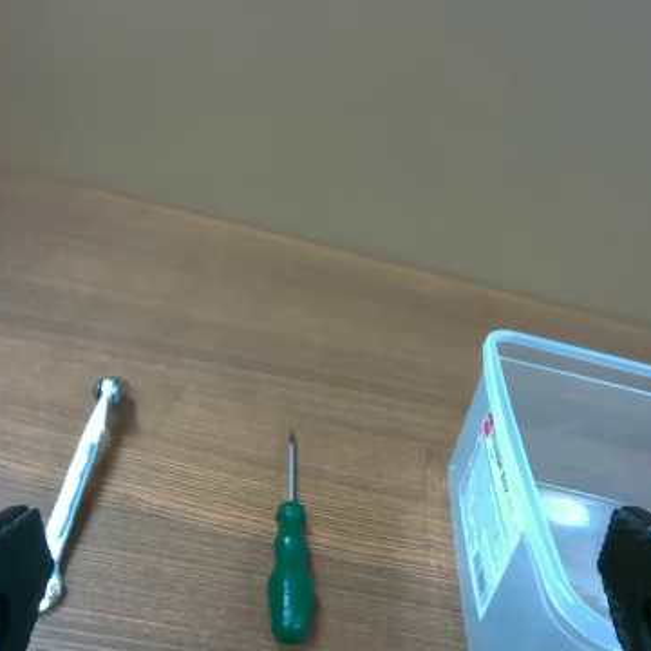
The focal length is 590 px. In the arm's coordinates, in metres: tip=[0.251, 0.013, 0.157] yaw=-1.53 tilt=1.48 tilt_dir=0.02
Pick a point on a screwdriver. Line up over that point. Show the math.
Screwdriver: at (290, 570)
Going straight down, the gripper lands: below the image
Gap right in the image: about 0.018 m
Gap up in the image: about 0.105 m
Image right, in the arm's axes = (cos(yaw), sin(yaw)) = (cos(-1.53), sin(-1.53)) = (0.041, -0.999)
Image up, in the arm's axes = (-sin(yaw), cos(yaw)) = (0.999, 0.041)
Move = gap right * image right + gap up * image up = 0.018 * (0.041, -0.999) + 0.105 * (0.999, 0.041) = (0.106, -0.014) m
Goal = tip + move = (0.251, 0.013) + (0.106, -0.014) = (0.357, -0.001) m
Distance to move = sqrt(0.106^2 + (-0.014)^2) = 0.107 m
Lined up to begin with (within 0.02 m)? 0.107 >= 0.02, so no
